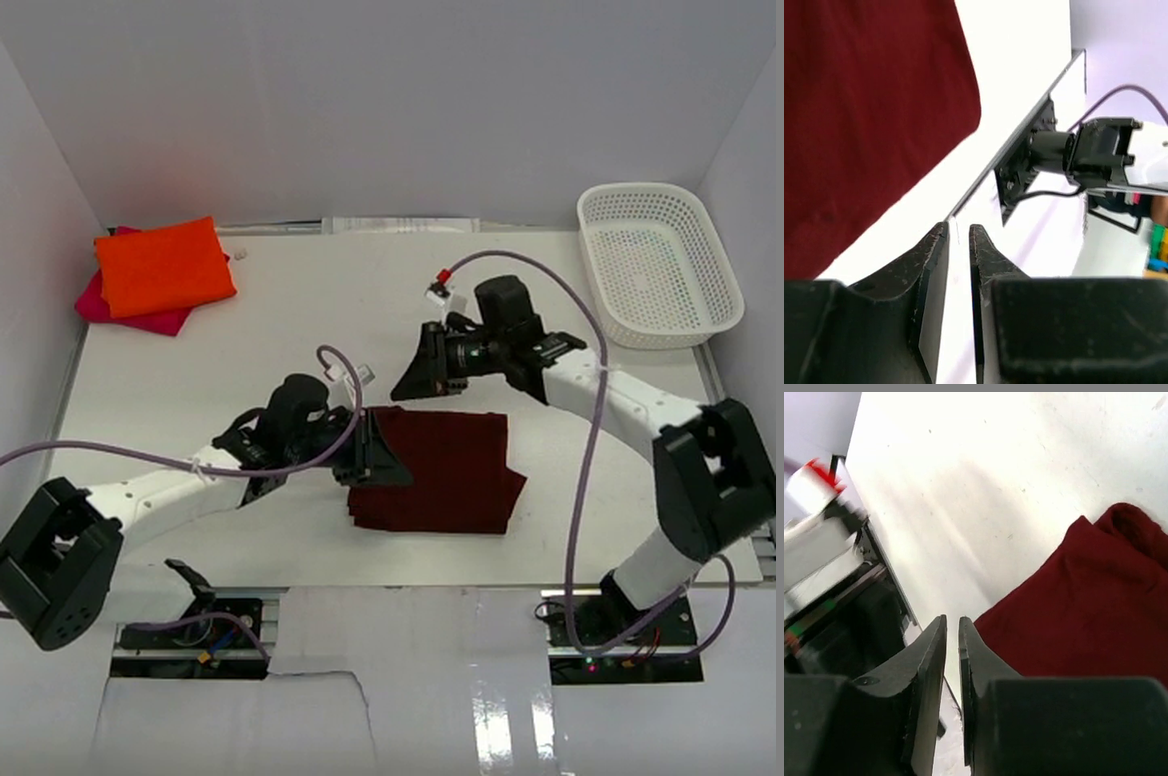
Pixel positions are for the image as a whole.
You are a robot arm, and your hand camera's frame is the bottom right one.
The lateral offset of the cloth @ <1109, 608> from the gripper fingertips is 10 cm to the right.
